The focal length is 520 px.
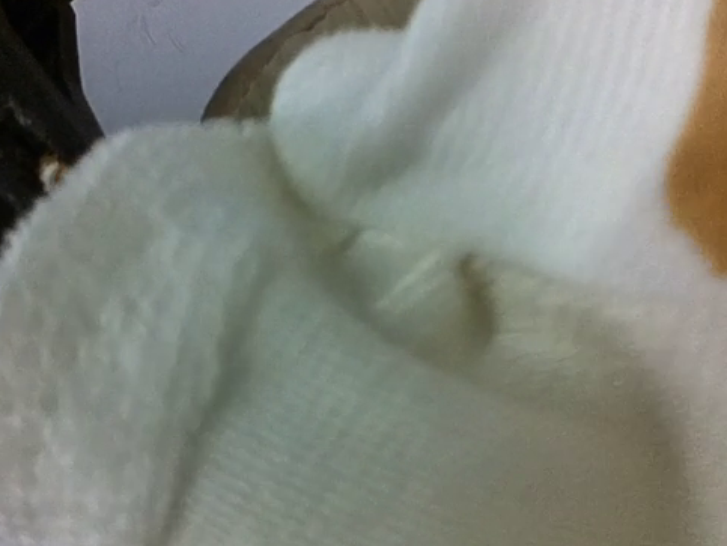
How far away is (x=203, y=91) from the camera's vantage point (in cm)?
48.2

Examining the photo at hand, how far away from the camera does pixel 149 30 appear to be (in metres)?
0.430

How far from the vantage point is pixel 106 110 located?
1.501 ft

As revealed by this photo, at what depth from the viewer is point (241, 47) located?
47.0cm

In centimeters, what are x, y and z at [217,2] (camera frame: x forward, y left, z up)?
(43.7, 13.7, 26.1)

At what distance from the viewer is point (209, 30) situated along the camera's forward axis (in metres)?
0.450

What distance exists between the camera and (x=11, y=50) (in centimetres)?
6.1

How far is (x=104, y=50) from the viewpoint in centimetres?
42.5

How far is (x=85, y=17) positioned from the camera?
0.401 meters

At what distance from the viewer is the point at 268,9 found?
45.7 cm
